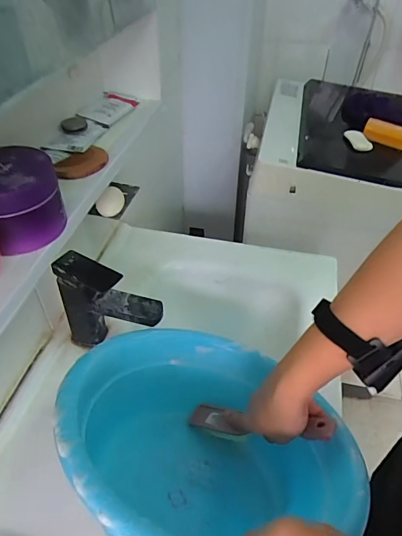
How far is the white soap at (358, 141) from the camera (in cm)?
100.6
